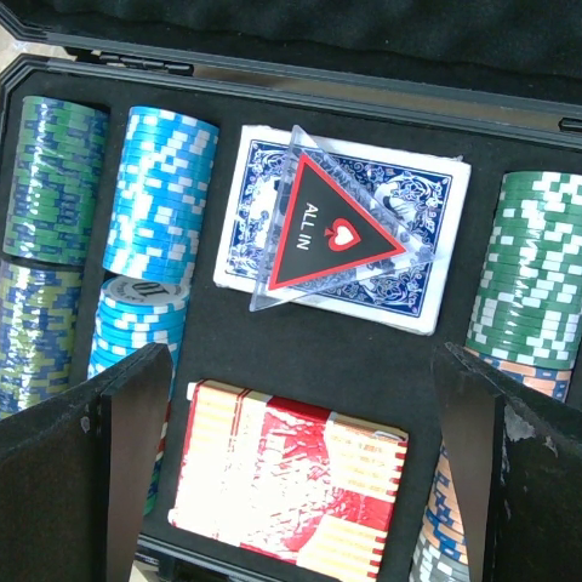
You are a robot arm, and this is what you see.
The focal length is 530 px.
- distance from camera to the red deck: 8.4 in
